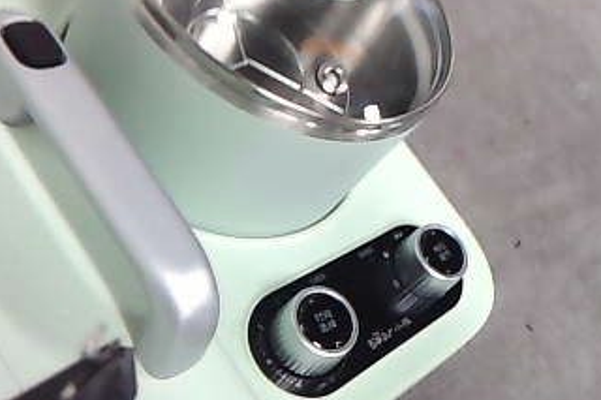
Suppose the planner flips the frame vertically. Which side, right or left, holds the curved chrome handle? left
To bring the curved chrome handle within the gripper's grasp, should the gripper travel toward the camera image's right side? no
